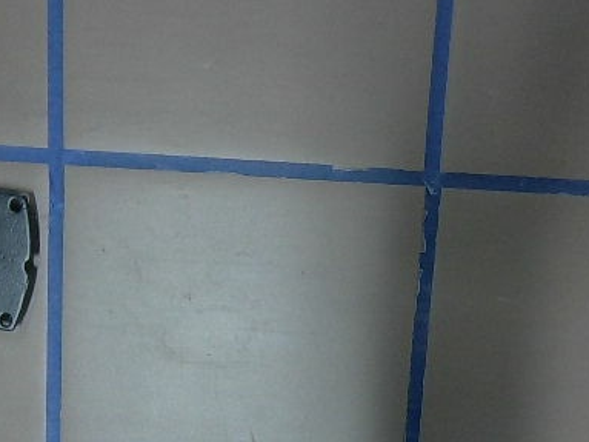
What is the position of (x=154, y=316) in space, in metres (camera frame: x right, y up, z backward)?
(-0.092, -0.063, -0.465)

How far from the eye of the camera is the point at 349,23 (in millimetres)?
446

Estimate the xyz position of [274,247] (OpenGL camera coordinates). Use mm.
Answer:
(-13, -17, -458)

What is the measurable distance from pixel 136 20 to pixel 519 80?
0.782 feet

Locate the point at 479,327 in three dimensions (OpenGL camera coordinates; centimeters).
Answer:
(11.9, -6.9, -45.6)

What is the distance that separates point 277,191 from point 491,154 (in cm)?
13.6

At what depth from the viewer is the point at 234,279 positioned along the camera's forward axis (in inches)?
18.15

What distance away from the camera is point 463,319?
45.6cm

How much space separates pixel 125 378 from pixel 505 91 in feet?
1.00

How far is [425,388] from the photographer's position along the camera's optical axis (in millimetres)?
460

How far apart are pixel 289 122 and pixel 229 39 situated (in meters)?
0.06

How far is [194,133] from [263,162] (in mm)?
47

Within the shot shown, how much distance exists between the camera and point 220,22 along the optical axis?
0.45m

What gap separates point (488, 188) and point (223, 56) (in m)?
0.18

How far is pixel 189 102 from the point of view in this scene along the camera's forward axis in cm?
45.4

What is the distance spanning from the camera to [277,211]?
45.6 centimetres

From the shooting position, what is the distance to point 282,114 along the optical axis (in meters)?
0.45

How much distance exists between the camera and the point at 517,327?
0.45 meters
